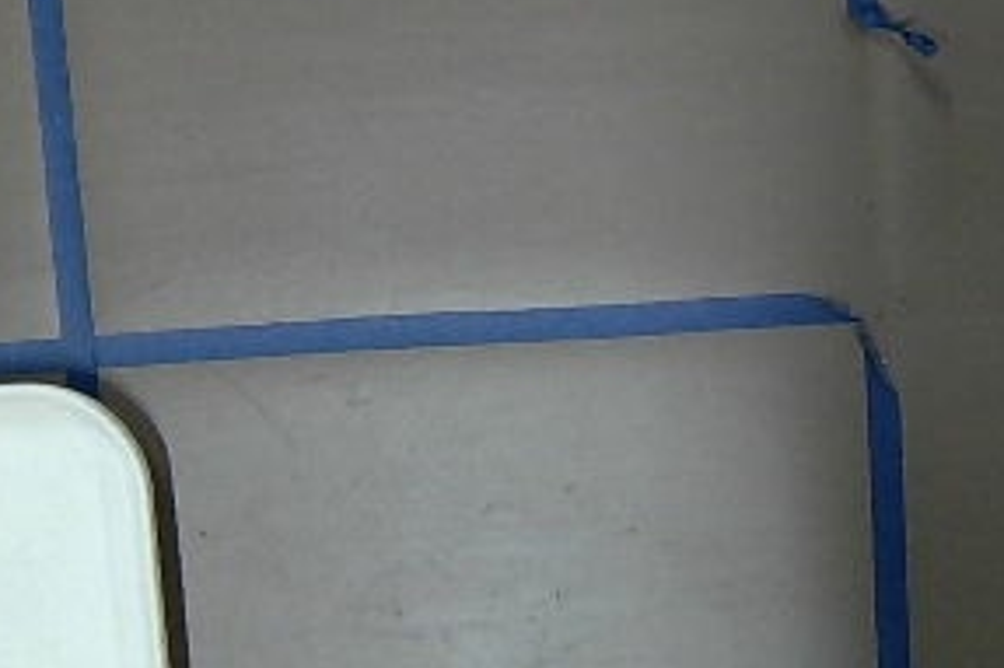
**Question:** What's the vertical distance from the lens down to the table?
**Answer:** Approximately 48.1 centimeters

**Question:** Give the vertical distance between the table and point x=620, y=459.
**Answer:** Approximately 0.0 centimeters

